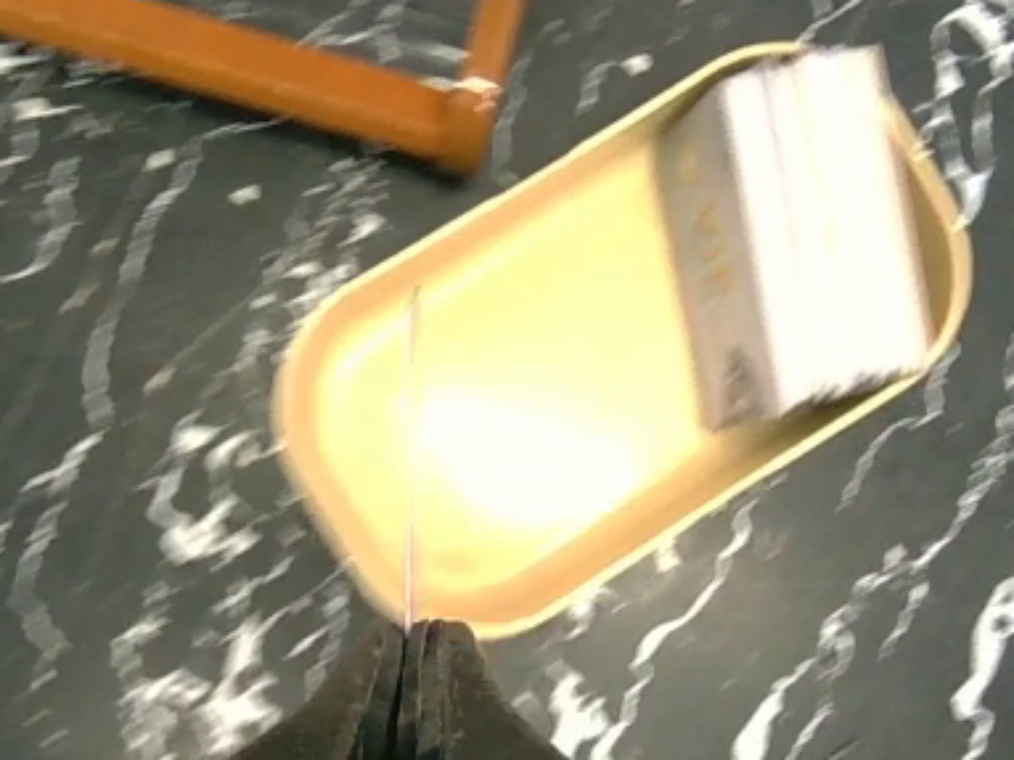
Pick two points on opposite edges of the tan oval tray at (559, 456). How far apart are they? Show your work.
True span ~ 10.3 cm
Edge pixels: (503, 197), (697, 515)
Span in the image = sqrt((697 - 503)**2 + (515 - 197)**2) = 373 px
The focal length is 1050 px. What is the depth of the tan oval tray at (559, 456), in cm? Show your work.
Distance = focal length * true span / span in the image = 1050 * 10.3 / 373 = 29.0 cm
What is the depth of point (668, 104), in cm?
28.0
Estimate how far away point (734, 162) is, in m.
0.264
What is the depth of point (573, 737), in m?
0.320
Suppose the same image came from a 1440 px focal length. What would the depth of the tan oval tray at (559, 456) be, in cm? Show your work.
Distance = focal length * true span / span in the image = 1440 * 10.3 / 373 = 39.8 cm
